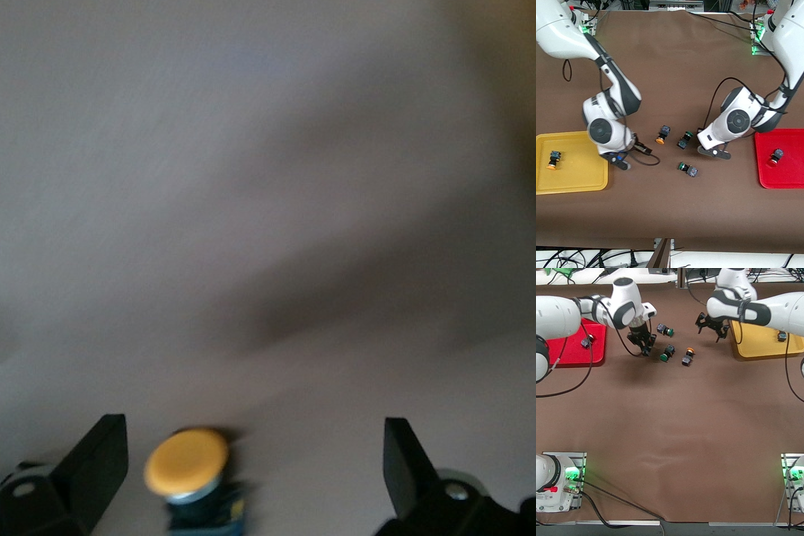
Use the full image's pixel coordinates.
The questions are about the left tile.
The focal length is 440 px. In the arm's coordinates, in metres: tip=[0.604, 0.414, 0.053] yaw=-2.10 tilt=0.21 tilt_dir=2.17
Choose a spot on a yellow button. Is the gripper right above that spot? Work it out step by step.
Yellow button: pixel (186, 463)
Spot straight below the gripper: (276, 347)
Offset right in the picture ≈ -0.047 m
Offset up in the picture ≈ -0.059 m
Picture right, in the arm's axes = (cos(yaw), sin(yaw)) = (cos(-2.10), sin(-2.10)) = (-0.505, -0.863)
Picture up, in the arm's axes = (-sin(yaw), cos(yaw)) = (0.863, -0.505)
Move = offset right · picture right + offset up · picture up = -0.047 · (-0.505, -0.863) + (-0.059) · (0.863, -0.505) = (-0.027, 0.070) m
Goal = tip + move = (0.604, 0.414) + (-0.027, 0.070) = (0.577, 0.484) m
Length of the move = √((-0.027)² + 0.070²) = 0.075 m
Lined up (within 0.02 m)? 0.075 ≥ 0.02, so no
